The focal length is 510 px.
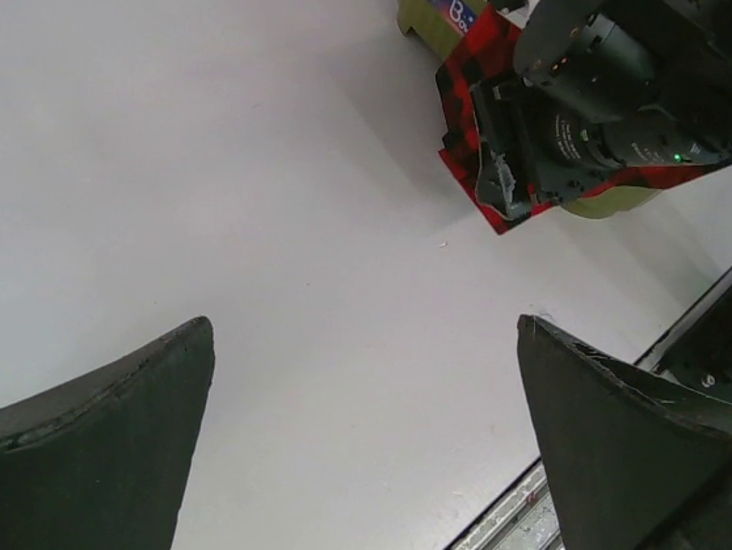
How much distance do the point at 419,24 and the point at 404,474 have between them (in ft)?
1.395

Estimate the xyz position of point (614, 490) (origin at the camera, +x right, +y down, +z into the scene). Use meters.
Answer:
(0.045, 0.039, 0.091)

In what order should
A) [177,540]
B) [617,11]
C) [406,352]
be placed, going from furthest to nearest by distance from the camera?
[406,352], [177,540], [617,11]

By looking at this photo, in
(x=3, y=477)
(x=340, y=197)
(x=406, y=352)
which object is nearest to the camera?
(x=3, y=477)

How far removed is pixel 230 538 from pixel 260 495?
0.030 metres

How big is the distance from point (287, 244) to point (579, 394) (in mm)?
324

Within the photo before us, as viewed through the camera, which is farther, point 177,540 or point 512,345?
point 512,345

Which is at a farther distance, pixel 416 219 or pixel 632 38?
pixel 416 219

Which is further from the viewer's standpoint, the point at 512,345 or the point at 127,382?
the point at 512,345

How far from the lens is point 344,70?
505 mm

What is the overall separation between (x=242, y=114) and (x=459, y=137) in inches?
7.71

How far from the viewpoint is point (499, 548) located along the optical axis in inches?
13.70

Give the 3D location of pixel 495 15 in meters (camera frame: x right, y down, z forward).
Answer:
(0.105, -0.212, 0.409)

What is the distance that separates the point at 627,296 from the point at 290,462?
332 millimetres

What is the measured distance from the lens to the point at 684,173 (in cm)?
34.3

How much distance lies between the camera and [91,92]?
0.429m

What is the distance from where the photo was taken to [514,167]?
358 mm

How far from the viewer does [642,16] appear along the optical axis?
20.8cm

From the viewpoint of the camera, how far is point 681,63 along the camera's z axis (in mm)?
224

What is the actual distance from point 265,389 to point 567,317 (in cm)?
26.0

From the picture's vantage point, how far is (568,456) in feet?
0.367

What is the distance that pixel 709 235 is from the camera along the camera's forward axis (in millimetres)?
521

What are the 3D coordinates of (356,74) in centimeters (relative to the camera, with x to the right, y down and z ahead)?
(-1.0, -20.0, 50.5)
